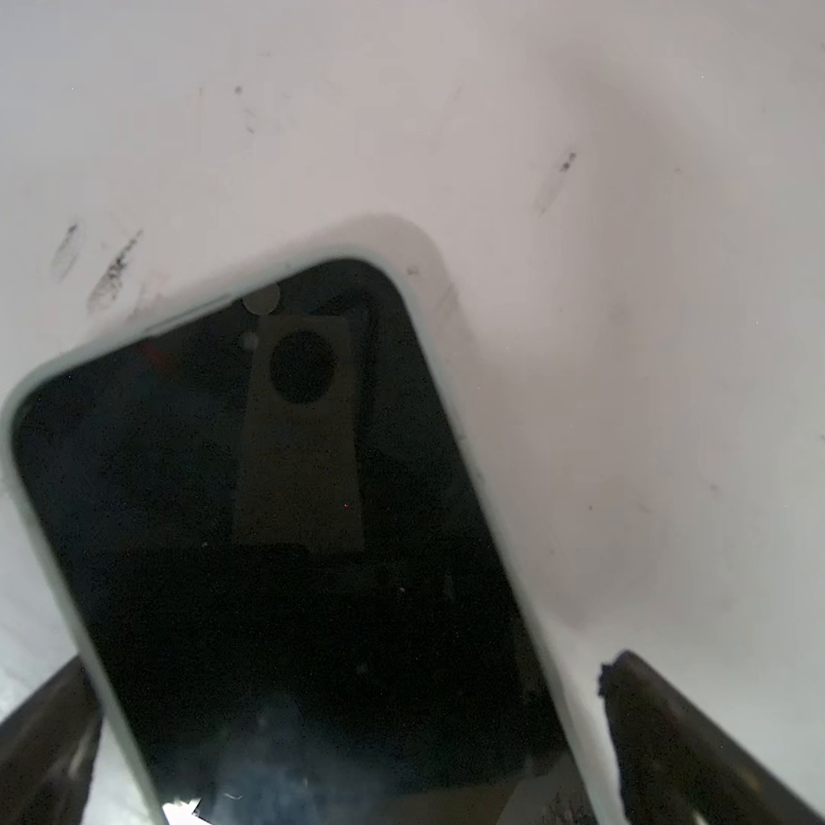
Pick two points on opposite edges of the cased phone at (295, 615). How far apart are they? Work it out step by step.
Physical size ≈ 7.4 cm
Opposite edges: (100, 688), (494, 542)
Size in pixels = √((494 − 100)² + (688 − 542)²) = 420 px
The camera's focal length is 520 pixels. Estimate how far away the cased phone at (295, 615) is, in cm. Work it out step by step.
Depth = focal length × physical size / size in pixels = 520 × 7.4 / 420 = 9.2 cm
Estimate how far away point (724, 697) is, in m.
0.10
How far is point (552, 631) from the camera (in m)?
0.10
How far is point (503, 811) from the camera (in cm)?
9.6
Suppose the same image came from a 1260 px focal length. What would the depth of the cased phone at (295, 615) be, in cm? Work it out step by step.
Depth = focal length × physical size / size in pixels = 1260 × 7.4 / 420 = 22.2 cm
